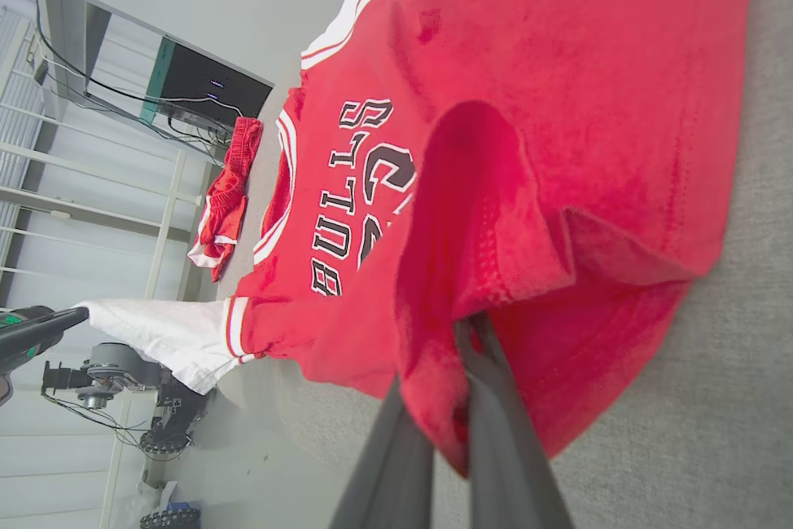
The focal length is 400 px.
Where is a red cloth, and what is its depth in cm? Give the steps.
Location: (225, 196)
Opposite edges: (206, 266), (252, 118)
Size in the image = √((252 - 206)² + (266 - 118)²) = 155 px
Actual size ≈ 21.6 cm
Depth = focal length · actual size / size in the image = 400 · 21.6 / 155 = 55.7 cm
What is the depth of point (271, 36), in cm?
87.3
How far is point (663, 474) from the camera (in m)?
0.123
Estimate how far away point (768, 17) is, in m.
0.126
